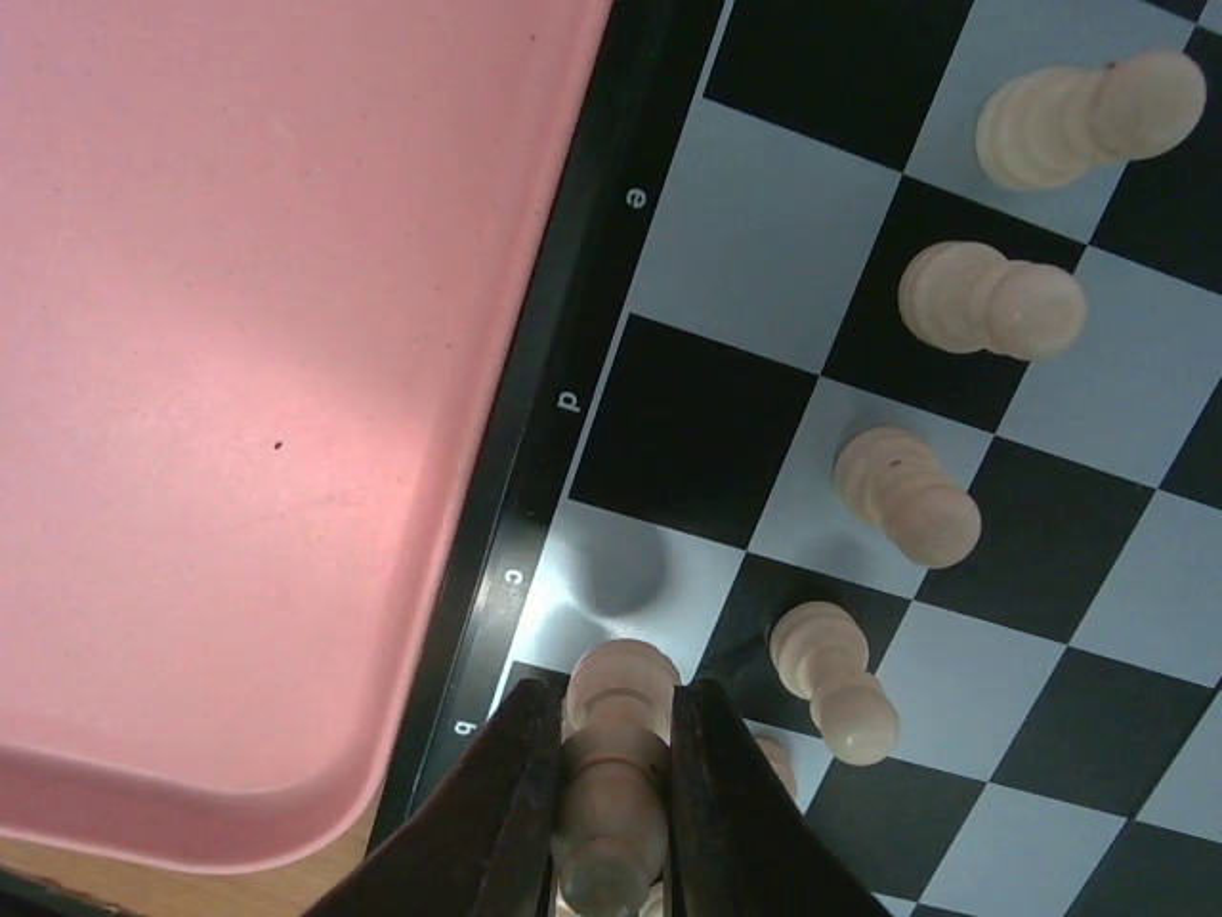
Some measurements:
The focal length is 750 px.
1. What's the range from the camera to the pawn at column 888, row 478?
4.3 in from the camera.
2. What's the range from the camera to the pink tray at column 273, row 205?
4.7 in from the camera.
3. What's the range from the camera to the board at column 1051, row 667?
5.4 in from the camera.
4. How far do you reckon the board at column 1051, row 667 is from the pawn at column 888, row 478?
Around 2.3 in, point to point.
